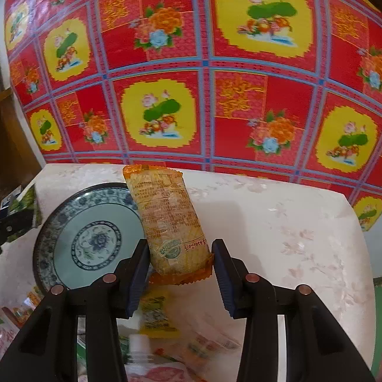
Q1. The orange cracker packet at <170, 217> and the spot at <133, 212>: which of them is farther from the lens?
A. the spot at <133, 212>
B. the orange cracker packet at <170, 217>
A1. A

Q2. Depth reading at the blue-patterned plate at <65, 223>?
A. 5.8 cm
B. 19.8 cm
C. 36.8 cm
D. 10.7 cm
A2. B

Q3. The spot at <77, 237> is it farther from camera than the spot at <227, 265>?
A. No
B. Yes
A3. B

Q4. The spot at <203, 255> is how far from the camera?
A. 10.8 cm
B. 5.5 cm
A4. A

